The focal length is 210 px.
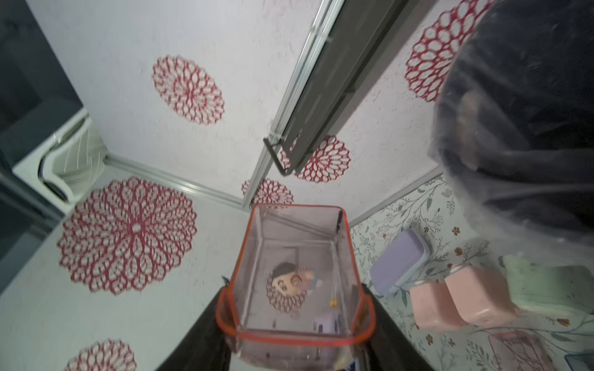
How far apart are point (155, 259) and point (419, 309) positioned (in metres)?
0.759

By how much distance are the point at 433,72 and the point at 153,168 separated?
0.911 metres

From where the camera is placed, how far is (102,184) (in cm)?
73.7

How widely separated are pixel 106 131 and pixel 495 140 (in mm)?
930

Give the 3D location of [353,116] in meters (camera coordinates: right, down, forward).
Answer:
(0.140, -0.145, 0.496)

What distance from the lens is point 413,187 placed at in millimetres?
593

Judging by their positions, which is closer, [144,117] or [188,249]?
[144,117]

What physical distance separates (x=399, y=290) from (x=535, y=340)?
248 mm

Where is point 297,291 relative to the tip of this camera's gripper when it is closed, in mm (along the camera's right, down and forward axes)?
(1, 8, 25)

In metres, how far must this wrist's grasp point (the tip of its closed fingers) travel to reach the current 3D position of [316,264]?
0.035

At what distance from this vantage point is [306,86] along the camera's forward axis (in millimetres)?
416

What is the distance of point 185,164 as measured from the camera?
74.1 cm

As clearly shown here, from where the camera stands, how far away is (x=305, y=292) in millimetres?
120

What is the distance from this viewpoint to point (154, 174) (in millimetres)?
799

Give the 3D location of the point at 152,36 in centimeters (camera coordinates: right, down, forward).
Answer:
(-28.2, -27.1, 41.2)

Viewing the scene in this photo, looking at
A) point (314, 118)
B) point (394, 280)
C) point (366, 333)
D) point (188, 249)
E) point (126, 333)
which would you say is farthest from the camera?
point (188, 249)

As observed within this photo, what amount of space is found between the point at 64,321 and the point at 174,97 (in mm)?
621

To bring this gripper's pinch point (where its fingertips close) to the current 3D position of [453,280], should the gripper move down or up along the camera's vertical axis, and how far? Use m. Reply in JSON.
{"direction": "down", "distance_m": 0.103}

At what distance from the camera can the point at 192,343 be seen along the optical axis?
6.5cm

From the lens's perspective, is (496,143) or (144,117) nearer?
(496,143)

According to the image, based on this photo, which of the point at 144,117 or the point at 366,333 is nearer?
the point at 366,333

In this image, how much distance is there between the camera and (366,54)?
0.941 feet

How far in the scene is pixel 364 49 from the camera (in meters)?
0.281

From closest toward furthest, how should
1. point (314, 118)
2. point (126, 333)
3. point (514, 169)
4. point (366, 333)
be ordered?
point (366, 333) < point (514, 169) < point (314, 118) < point (126, 333)

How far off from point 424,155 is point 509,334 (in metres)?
0.367

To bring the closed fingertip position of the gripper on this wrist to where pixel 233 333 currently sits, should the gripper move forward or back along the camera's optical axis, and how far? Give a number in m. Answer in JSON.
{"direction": "back", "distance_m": 0.024}

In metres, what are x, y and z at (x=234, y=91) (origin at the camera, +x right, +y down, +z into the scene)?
(-0.140, -0.195, 0.483)
